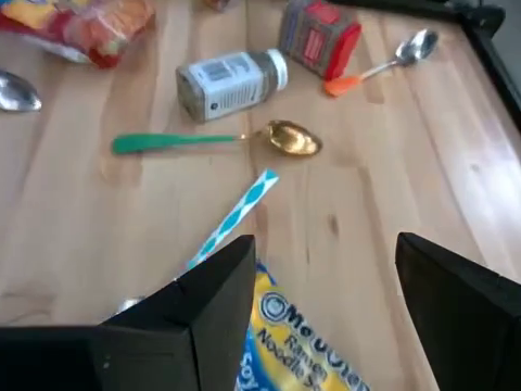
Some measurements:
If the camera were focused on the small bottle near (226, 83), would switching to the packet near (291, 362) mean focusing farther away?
No.
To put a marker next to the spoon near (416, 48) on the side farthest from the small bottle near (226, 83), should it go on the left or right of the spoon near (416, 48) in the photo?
Right.
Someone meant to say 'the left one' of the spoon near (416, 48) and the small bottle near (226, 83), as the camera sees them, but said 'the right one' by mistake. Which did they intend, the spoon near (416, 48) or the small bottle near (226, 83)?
The small bottle.
